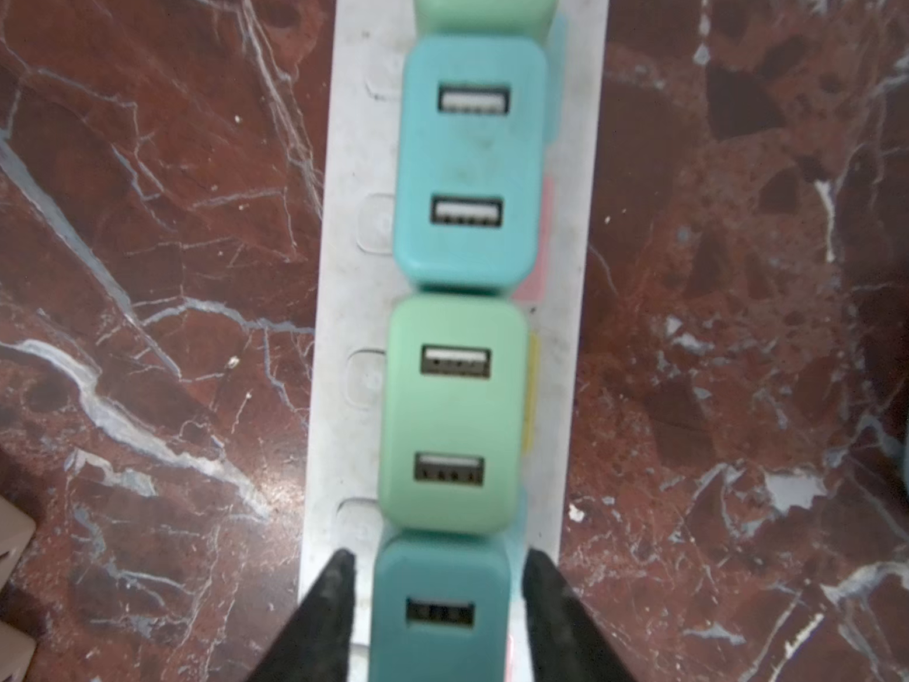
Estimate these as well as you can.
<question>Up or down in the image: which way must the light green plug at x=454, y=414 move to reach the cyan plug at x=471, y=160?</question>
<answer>up</answer>
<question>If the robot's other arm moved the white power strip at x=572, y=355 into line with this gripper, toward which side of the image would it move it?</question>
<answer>left</answer>
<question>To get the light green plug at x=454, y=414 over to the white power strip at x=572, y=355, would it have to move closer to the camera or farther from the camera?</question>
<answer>farther</answer>
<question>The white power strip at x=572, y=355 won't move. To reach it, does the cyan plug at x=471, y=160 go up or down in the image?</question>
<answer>down</answer>
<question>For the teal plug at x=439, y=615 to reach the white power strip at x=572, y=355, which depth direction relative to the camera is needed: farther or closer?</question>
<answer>farther</answer>
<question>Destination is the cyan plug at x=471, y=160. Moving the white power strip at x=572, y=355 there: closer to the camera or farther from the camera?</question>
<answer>closer</answer>
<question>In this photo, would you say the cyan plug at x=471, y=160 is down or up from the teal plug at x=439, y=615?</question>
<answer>up</answer>
